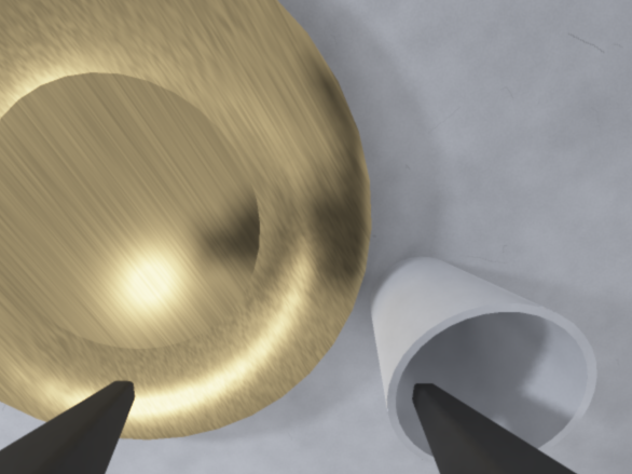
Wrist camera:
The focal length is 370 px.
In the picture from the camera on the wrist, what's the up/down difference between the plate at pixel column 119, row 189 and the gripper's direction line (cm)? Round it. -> 7 centimeters up.
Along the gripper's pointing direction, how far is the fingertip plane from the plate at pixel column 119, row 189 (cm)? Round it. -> 6 centimeters.
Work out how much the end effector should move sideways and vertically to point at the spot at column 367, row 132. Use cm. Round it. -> 4 centimeters to the right, 9 centimeters up.
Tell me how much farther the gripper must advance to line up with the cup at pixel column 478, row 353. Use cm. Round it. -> 4 centimeters.
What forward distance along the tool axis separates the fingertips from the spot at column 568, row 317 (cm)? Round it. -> 7 centimeters.
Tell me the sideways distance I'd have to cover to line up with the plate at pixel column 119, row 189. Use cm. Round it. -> 7 centimeters to the left.
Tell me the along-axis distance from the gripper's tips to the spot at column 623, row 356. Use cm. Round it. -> 7 centimeters.
